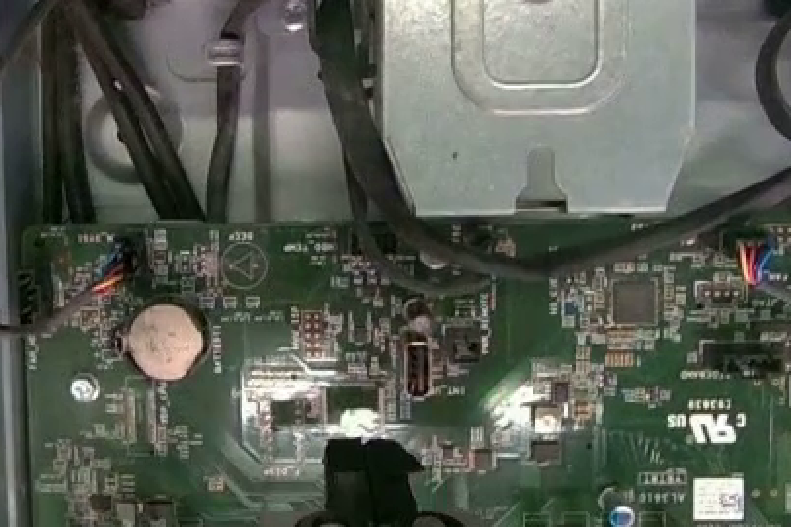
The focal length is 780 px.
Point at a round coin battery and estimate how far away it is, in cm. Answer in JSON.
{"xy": [166, 340], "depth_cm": 20.0}
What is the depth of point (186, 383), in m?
0.207
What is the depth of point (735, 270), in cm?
19.9
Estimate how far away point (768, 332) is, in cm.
19.9
